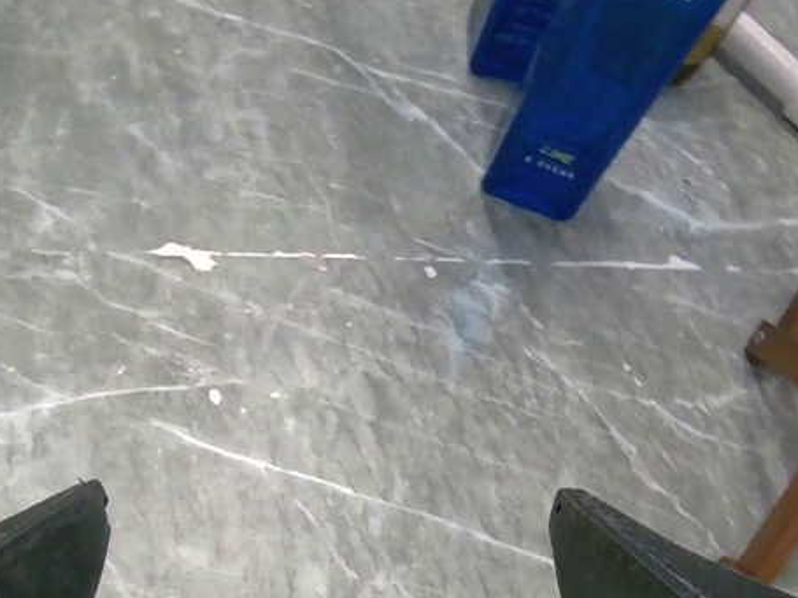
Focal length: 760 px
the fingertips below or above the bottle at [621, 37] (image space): below
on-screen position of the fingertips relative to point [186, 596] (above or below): above
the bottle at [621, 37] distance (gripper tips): 30.8 centimetres
